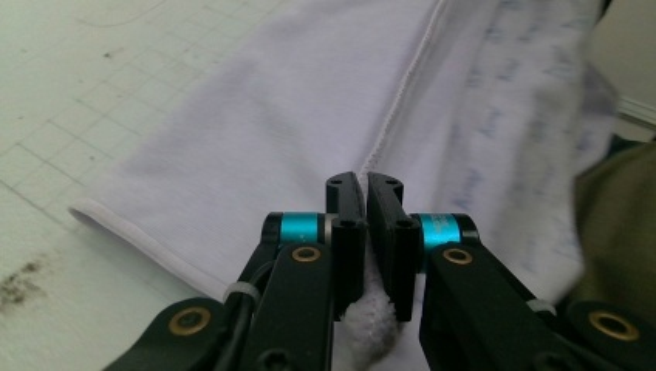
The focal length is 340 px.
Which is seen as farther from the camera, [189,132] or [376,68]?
[376,68]

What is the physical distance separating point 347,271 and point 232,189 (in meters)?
0.108

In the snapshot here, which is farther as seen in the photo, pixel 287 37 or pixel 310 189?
pixel 287 37

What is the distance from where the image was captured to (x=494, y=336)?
0.050 meters

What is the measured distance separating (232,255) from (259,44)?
0.151 m

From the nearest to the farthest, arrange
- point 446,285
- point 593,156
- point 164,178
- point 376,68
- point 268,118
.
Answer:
point 446,285
point 164,178
point 268,118
point 376,68
point 593,156

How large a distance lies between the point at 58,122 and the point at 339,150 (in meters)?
0.168

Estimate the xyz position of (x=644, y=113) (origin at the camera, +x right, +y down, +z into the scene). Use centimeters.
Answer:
(104.4, -23.3, 109.3)

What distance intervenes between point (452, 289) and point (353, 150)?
0.128 metres

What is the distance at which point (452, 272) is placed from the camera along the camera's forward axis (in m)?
0.066

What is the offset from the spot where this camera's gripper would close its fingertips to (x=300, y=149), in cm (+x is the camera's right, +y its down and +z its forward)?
(-2.5, -2.6, 7.4)

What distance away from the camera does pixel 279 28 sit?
240 mm

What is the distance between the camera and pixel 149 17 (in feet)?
0.836

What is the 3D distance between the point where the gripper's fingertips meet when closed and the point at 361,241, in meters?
0.031

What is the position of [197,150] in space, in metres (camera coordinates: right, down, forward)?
(-0.072, -0.019, 0.186)

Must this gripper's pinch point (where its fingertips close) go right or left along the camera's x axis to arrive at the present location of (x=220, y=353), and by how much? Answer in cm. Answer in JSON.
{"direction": "left", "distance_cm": 2.7}

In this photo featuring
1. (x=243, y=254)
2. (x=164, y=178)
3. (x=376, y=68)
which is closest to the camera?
(x=243, y=254)

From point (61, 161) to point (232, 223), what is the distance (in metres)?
0.106

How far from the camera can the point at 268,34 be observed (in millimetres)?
236

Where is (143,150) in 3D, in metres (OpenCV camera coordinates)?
(-0.100, -0.019, 0.182)

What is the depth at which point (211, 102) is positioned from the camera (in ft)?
0.665

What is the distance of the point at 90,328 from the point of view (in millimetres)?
138

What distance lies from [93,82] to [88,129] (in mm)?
41

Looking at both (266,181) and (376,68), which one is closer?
(266,181)

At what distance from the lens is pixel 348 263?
8.2cm

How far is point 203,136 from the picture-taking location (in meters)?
0.191

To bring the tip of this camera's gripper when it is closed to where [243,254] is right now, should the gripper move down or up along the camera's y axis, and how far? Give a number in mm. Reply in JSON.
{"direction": "down", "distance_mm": 25}
